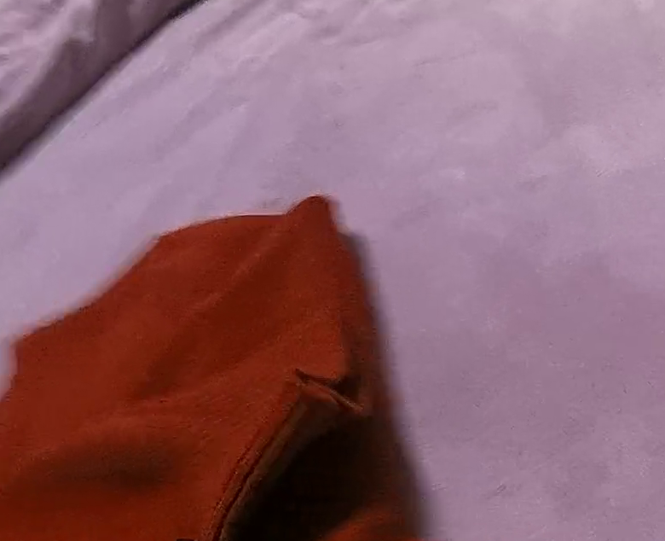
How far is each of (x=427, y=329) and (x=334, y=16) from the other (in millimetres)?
296

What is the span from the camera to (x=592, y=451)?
0.15 m

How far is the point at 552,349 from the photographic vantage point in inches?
6.89

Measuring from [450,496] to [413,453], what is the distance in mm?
18

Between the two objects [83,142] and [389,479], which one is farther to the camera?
[83,142]

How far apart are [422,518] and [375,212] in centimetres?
13.1

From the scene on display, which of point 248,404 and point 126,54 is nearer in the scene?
point 248,404

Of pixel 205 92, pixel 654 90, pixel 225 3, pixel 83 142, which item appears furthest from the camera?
pixel 225 3

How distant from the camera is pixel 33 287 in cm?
38.3

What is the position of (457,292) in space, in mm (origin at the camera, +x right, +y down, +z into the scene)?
(41, 6, 207)

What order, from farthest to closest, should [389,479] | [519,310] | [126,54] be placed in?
[126,54] > [519,310] > [389,479]

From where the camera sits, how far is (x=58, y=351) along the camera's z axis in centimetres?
29.0

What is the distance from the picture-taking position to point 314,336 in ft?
0.63

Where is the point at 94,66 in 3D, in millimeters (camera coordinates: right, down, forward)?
(-253, -239, 658)

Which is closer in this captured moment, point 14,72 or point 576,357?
point 576,357

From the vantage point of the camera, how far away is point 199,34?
571 mm

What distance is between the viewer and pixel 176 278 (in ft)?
0.85

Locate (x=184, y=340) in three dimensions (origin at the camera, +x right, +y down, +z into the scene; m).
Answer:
(-0.053, 0.025, 0.223)

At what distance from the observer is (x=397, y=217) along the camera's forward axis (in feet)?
0.81

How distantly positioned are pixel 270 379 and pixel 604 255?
11.1cm

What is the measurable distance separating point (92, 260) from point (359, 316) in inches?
8.35

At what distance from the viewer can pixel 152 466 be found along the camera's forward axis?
180 millimetres

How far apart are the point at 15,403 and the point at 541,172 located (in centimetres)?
26.1
